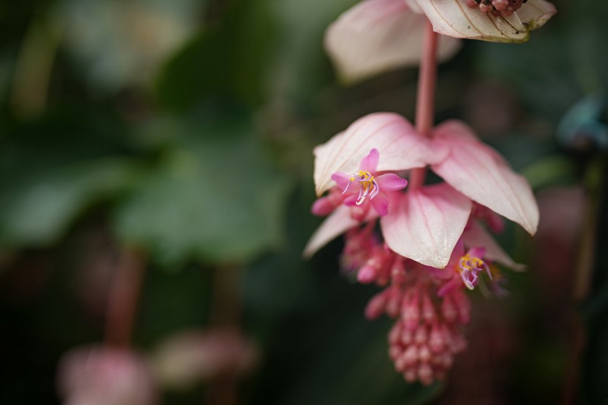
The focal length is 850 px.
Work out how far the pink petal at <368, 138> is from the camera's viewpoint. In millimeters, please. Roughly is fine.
528 mm

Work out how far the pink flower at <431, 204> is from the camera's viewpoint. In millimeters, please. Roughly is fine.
530 mm

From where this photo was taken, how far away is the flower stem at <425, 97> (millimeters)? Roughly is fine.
560 mm

